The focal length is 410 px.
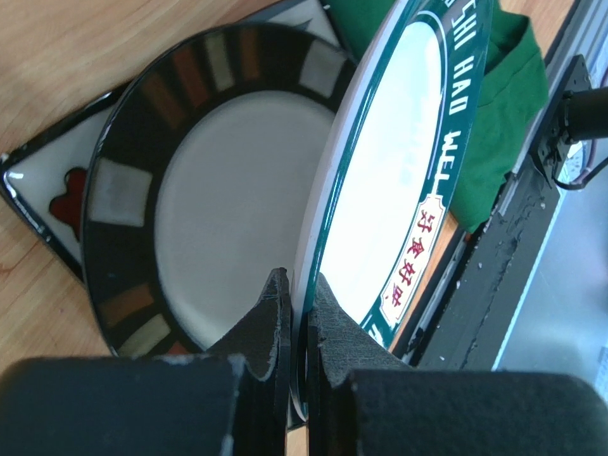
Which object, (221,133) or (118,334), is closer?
(118,334)

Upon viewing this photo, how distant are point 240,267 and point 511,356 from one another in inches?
15.48

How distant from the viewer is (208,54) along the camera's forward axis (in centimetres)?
19.4

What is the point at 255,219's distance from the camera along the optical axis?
0.234 m

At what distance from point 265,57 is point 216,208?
0.274 feet

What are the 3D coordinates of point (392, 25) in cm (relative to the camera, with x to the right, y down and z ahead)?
(2.4, -5.6, 11.4)

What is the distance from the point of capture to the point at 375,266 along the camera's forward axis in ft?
0.769

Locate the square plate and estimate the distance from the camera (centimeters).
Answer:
[44,180], 16.9 centimeters

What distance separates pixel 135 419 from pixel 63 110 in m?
0.196

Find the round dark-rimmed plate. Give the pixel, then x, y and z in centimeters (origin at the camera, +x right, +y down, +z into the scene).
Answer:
(206, 190), at (-5.1, -2.0, 21.4)

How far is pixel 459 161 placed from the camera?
0.841 feet

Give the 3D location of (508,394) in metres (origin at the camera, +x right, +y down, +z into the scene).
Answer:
(0.016, 0.013, 0.032)

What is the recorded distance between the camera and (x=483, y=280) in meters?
0.431

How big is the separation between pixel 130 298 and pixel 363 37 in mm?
222

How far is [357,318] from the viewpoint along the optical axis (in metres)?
0.222

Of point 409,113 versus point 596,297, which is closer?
point 409,113

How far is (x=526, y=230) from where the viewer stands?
48.6cm

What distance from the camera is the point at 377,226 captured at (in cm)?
22.7

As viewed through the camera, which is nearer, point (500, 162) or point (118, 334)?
point (118, 334)
